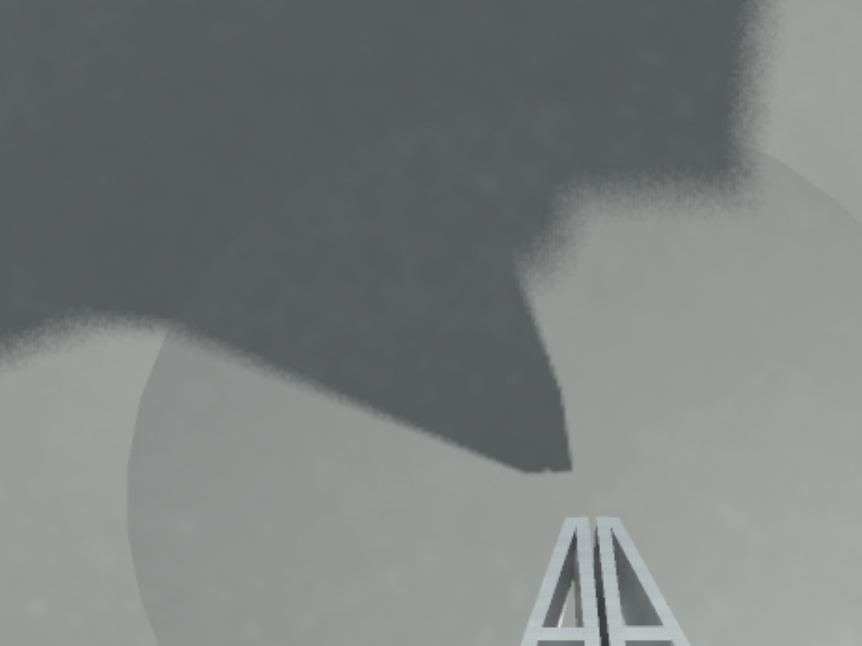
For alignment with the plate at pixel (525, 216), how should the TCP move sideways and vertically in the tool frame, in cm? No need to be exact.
1 left, 4 up
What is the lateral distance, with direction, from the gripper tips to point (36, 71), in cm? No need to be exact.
7 left
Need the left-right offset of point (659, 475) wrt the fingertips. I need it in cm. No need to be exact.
1 right
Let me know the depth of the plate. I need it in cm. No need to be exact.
14
